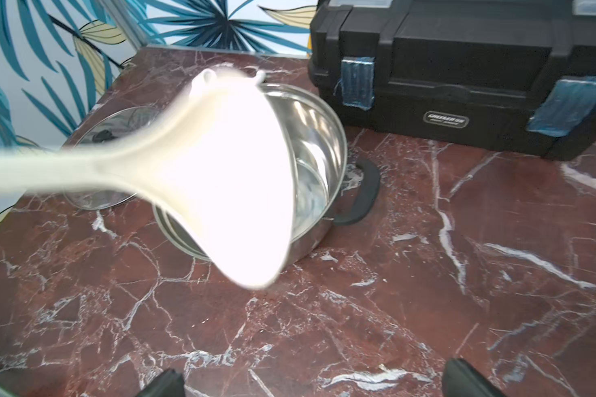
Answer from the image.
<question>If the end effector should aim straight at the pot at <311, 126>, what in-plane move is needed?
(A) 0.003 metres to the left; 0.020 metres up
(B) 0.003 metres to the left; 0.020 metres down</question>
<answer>A</answer>
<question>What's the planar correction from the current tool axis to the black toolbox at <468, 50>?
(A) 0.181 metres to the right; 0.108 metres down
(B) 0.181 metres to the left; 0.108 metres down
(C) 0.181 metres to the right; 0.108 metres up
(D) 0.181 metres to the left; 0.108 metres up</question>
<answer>C</answer>
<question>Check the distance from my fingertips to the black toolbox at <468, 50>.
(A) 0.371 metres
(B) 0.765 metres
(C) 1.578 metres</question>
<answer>A</answer>
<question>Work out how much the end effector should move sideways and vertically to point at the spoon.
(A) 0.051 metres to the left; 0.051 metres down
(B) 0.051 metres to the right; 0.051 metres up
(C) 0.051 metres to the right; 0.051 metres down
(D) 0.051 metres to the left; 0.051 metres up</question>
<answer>D</answer>
